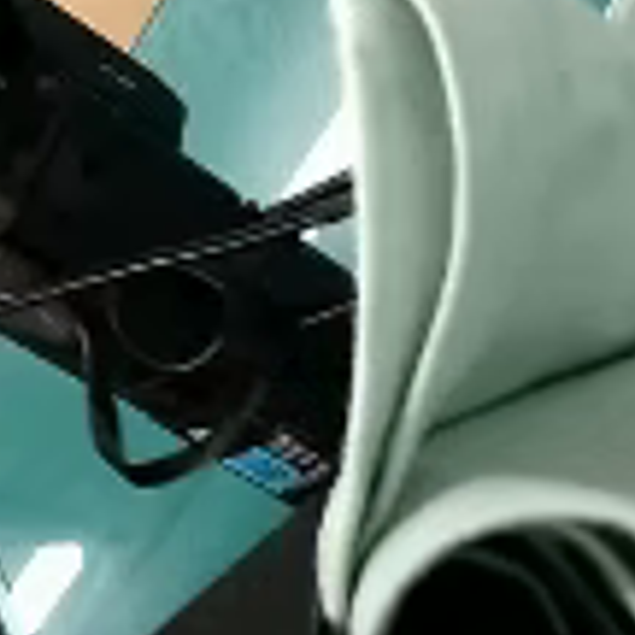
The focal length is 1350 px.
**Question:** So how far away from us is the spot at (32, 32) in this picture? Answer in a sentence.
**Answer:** In this image, the depth of the spot at (32, 32) is roughly 33.6 cm.

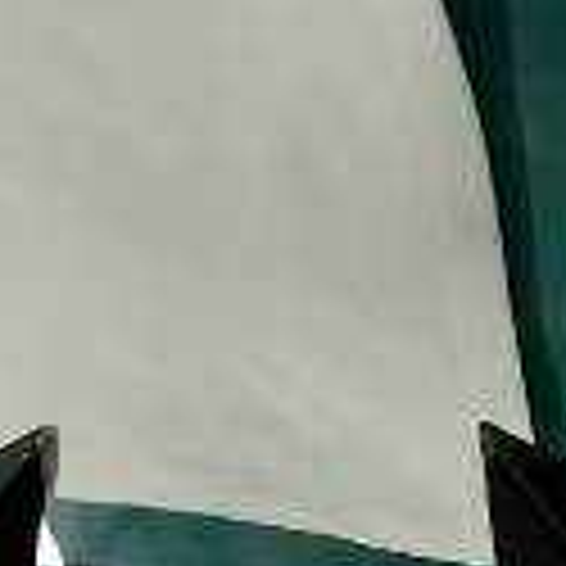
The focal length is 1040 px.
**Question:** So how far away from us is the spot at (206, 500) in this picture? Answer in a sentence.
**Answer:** In this image, the depth of the spot at (206, 500) is roughly 29.6 cm.

